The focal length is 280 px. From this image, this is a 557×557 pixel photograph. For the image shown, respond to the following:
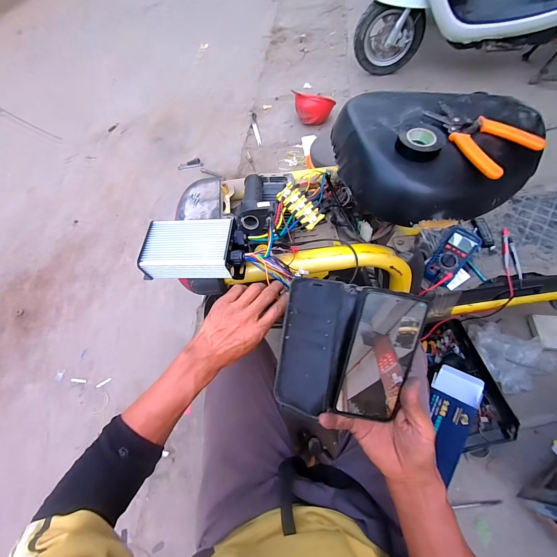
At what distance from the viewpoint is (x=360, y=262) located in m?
0.496

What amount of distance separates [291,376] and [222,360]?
0.108 meters

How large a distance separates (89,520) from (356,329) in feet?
1.153

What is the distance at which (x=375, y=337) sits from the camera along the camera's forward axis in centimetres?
32.0

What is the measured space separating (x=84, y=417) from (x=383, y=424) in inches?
39.76

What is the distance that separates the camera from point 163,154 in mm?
1554

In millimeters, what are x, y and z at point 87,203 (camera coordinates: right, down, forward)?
(-983, -388, 1435)

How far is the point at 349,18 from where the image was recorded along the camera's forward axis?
1.948 m

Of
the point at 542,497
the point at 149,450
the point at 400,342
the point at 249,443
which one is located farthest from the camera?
the point at 542,497

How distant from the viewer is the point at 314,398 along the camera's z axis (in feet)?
1.088

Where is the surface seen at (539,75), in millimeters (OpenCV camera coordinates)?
(1248, -970, 1324)

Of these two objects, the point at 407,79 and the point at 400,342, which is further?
the point at 407,79

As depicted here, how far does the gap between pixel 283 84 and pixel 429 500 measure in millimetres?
2068

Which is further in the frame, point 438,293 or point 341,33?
point 341,33

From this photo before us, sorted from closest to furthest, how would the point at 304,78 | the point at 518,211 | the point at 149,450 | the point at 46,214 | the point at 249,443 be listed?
the point at 149,450 < the point at 249,443 < the point at 518,211 < the point at 46,214 < the point at 304,78

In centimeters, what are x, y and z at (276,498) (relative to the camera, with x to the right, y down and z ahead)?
(-0.2, 37.5, 47.4)

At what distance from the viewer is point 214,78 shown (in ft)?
6.148

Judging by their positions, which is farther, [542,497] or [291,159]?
[291,159]

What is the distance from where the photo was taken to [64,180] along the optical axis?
1.537m

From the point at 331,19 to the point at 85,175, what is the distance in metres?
1.998

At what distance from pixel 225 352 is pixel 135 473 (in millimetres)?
179

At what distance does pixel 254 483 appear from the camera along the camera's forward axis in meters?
0.476

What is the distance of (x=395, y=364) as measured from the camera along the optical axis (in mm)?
326
